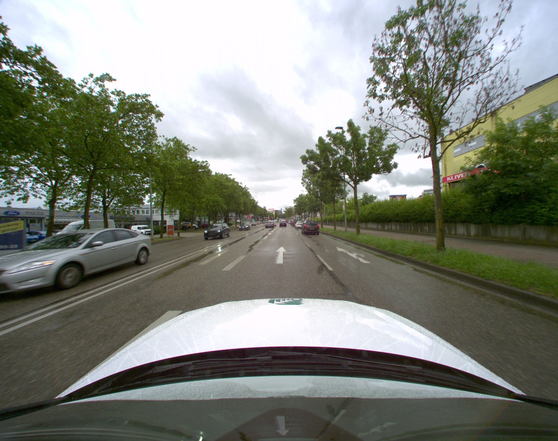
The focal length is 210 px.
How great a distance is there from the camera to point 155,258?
29.4 feet

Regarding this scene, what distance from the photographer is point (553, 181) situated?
8.93 metres

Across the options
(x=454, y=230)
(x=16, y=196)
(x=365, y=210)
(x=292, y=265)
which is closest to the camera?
(x=292, y=265)

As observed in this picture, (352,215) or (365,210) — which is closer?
(365,210)

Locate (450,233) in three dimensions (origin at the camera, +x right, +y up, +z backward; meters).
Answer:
(11.52, -0.95, -14.38)

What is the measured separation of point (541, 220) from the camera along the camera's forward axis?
904 centimetres

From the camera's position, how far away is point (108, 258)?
644cm

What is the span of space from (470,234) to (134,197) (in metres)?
31.2

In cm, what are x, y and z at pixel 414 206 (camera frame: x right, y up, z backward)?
(1111, 107, -1757)

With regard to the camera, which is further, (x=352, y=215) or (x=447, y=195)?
(x=352, y=215)

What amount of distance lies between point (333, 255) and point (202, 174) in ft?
61.6

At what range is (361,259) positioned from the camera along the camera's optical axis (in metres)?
8.28

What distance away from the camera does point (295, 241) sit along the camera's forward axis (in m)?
15.6

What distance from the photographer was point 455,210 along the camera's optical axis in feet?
44.4

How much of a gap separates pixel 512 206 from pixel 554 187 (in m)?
1.81

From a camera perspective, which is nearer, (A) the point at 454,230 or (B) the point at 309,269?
(B) the point at 309,269

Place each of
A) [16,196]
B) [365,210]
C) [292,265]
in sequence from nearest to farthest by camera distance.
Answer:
1. [292,265]
2. [16,196]
3. [365,210]

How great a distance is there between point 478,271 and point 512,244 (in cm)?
660

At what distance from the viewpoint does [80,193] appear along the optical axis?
21942 millimetres

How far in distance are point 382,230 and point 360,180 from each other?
8.24 meters

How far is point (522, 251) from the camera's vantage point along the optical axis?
778 centimetres

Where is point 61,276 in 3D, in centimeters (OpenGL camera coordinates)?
(-564, -144, -532)

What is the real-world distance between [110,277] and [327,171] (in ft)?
47.1
